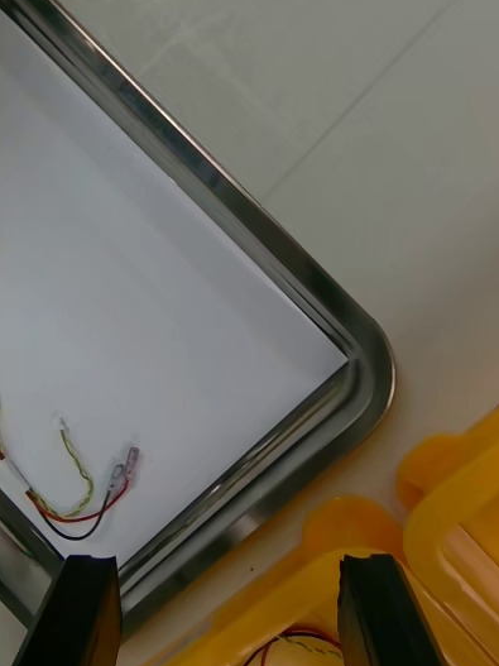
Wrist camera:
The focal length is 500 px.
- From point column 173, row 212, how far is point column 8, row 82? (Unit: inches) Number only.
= 4.7
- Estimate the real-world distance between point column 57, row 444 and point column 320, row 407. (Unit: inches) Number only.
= 6.2
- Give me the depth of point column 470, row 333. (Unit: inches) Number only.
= 10.1
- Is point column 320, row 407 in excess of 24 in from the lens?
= Nope
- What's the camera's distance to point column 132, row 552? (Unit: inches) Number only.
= 11.6
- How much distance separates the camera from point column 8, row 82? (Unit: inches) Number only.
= 10.6
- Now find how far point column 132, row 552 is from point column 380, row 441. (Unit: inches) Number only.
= 6.3
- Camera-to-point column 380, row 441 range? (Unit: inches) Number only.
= 10.6
